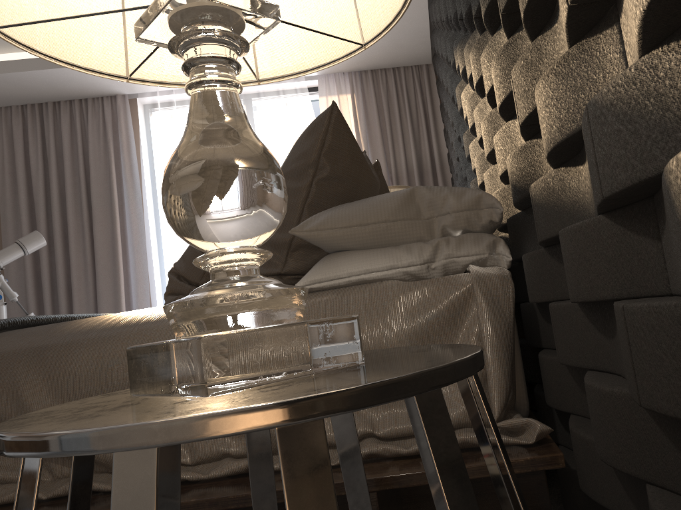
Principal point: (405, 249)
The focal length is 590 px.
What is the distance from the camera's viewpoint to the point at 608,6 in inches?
23.5

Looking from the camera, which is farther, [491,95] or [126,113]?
[126,113]

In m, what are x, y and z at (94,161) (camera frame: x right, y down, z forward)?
(-2.38, -0.67, 4.49)

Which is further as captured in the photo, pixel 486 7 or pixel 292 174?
pixel 292 174

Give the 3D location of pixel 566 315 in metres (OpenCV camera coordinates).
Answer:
(0.24, 0.10, 0.89)

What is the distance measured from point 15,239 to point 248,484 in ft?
14.2

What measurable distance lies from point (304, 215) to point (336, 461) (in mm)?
738

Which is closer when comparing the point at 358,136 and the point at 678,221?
the point at 678,221

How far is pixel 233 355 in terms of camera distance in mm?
489

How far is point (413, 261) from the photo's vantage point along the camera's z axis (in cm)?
124

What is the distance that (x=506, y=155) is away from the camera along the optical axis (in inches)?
51.4

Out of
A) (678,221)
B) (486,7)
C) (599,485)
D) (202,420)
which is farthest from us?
(486,7)

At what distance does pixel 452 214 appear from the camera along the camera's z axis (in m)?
1.28

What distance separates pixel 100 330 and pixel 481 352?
104 cm

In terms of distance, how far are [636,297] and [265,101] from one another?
4.53 metres

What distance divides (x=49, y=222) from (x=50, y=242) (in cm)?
15

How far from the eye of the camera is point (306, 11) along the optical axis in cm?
84

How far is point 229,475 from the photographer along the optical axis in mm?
1061

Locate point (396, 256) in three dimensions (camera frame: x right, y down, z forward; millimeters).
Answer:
(-17, 16, 1249)

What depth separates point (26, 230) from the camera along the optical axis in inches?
172

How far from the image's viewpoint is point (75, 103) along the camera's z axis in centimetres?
454

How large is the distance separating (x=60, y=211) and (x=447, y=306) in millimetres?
4239

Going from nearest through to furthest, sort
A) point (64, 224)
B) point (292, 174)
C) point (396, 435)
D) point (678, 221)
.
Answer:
point (678, 221), point (396, 435), point (292, 174), point (64, 224)
